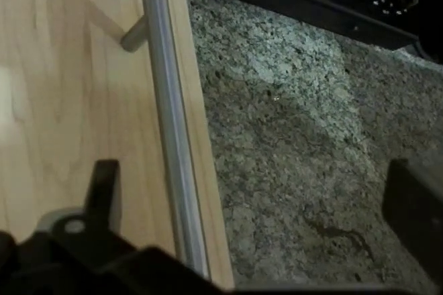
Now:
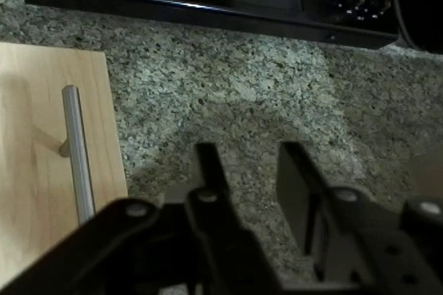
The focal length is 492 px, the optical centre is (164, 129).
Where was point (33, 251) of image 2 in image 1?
[85, 168]
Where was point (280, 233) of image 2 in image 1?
[294, 230]
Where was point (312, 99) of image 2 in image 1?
[328, 92]
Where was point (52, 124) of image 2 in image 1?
[111, 4]
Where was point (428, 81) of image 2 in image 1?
[435, 93]
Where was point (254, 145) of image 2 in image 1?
[270, 130]
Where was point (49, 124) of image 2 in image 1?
[108, 3]
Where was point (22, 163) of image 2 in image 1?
[72, 45]
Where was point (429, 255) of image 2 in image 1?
on the gripper
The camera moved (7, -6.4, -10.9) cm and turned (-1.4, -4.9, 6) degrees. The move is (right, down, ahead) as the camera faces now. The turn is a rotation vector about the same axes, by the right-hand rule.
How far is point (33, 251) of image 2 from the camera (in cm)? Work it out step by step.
Match in image 1: (85, 168)
Lens distortion: small
Corrected for the turn = (85, 168) rotated by (1.4, 4.9, -6) degrees = (132, 161)
Disparity in x = 132 - 33 = 99 px
Pixels from centre = 132 - 164 = -32 px
Depth = (focal length * move right - pixels from centre * move ahead) / disparity = (492 * 7 - (-32) * (-10.9)) / 99 = (3444 - 348.8) / 99 = 3095.2 / 99 = 31.3 cm
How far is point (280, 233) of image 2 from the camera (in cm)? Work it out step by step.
Match in image 1: (294, 230)
Lens distortion: small
Corrected for the turn = (294, 230) rotated by (1.4, 4.9, -6) degrees = (349, 203)
Disparity in x = 349 - 280 = 69 px
Pixels from centre = 349 - 164 = 185 px
Depth = (focal length * move right - pixels from centre * move ahead) / disparity = (492 * 7 - 185 * (-10.9)) / 69 = (3444 - (-2016.5)) / 69 = 5460.5 / 69 = 79.1 cm
